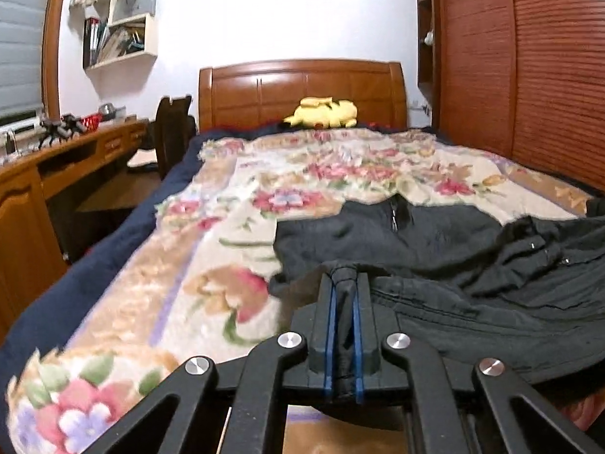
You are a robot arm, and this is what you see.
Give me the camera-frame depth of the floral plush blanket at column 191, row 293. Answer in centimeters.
44.9 cm from the camera.
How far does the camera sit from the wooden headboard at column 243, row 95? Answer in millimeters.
The wooden headboard at column 243, row 95 sits about 1826 mm away.
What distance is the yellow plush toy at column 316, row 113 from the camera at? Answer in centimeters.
Roughly 180.4 cm.
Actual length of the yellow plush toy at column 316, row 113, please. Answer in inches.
Probably 15.5 in.
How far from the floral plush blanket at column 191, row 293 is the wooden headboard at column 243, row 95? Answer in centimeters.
169.8 cm or so.
